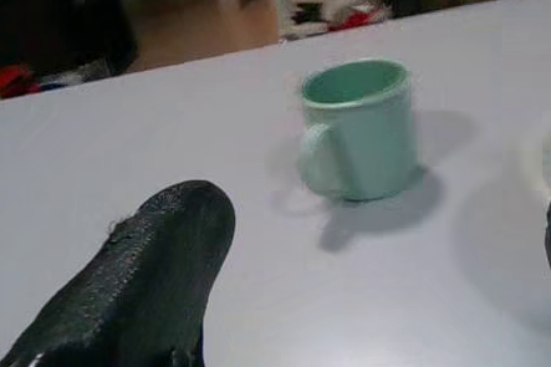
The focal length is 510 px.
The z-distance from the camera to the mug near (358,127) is 32.1 cm.
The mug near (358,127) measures 7.7 cm across.
